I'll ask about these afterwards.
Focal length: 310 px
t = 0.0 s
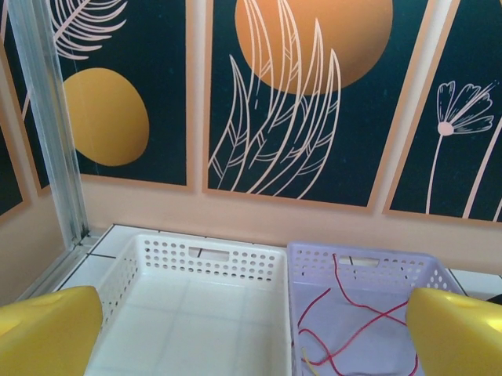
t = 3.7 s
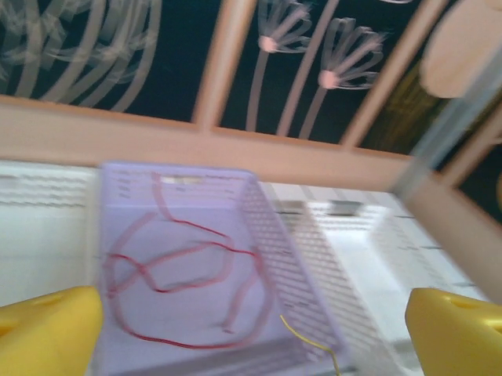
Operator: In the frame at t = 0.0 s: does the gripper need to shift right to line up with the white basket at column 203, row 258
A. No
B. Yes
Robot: A. No
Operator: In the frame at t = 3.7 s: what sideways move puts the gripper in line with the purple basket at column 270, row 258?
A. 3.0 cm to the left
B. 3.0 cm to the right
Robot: B. 3.0 cm to the right
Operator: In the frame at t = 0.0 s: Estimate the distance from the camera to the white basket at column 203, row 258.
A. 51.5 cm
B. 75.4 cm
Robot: A. 51.5 cm
